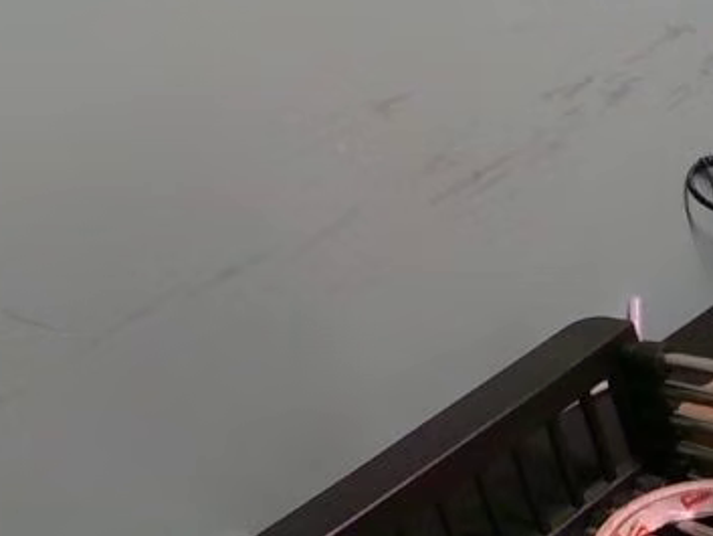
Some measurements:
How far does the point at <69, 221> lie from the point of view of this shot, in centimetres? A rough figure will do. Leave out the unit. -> 39
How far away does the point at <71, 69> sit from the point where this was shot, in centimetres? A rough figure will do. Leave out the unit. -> 37
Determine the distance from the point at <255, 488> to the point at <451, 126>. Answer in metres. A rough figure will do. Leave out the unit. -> 0.24
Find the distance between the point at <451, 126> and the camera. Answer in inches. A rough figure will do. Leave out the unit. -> 19
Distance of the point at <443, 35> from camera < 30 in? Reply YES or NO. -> YES
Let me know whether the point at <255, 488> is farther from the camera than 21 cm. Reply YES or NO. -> YES
